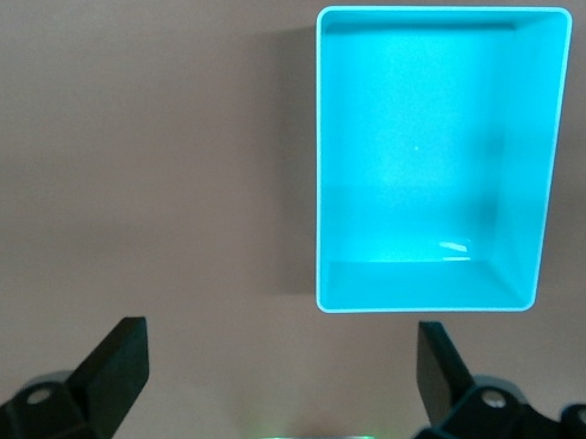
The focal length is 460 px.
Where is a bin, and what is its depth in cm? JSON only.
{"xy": [541, 162], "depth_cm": 44.2}
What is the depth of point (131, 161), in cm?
51.1
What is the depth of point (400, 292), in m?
0.48
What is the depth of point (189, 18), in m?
0.47
